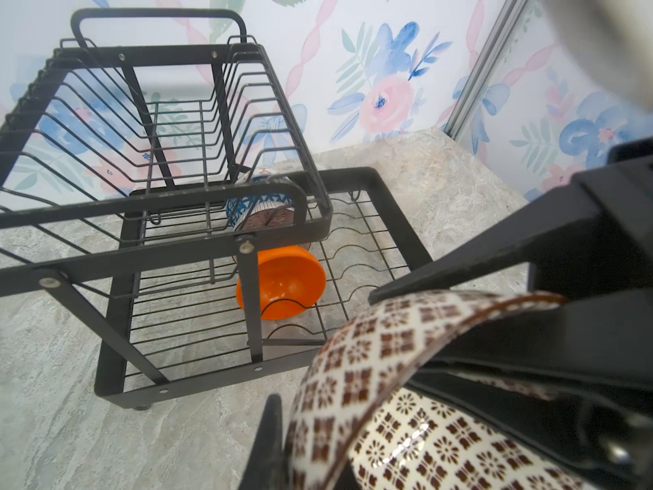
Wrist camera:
How far from the camera would you say the bowl @ (x=378, y=381) is in millimetres? Leave out the unit.
60
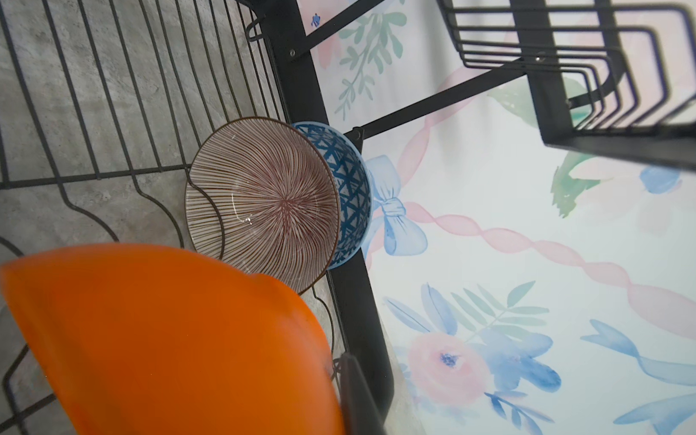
How far from the camera would you say the spot at (x=27, y=419) is in millimetres? Leave out the unit.
120
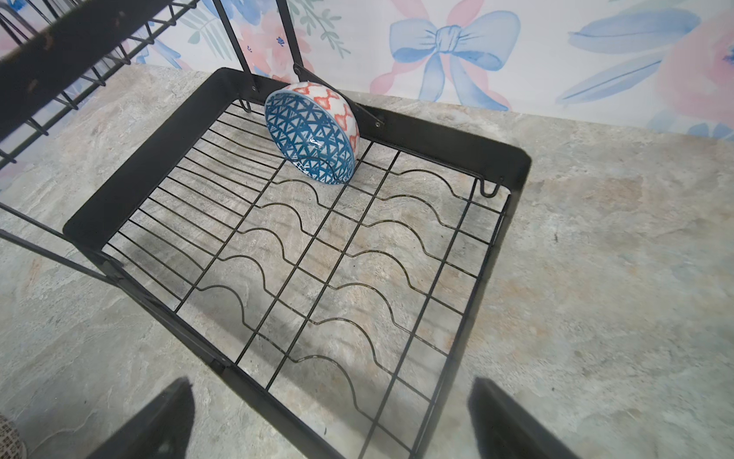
How far from the camera would you say the spot at (x=138, y=156) is in millimetres? Leave out the unit.
325
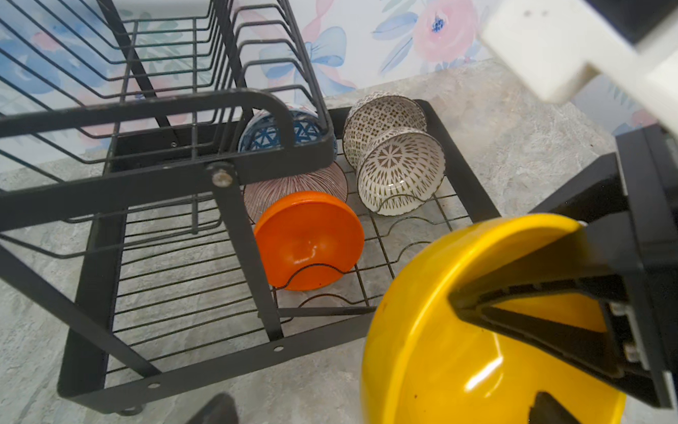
How far from the camera would you say the yellow bowl @ (x=442, y=404) is in millimetres? Leave out the unit.
153
